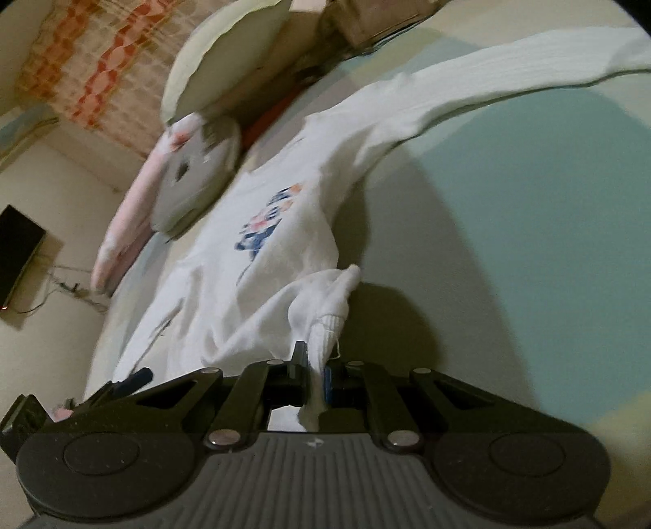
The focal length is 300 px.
The distance between the lens and the spot at pixel (x=389, y=225) is 0.224 m.
Along the viewing axis, the spot at pixel (x=88, y=202) lies beyond the spot at pixel (x=249, y=33) by 1.461 m.
The spot at pixel (x=297, y=173) is at a depth of 0.372 m.
Along the camera's viewing axis, the spot at pixel (x=503, y=271) is 0.145 m out.
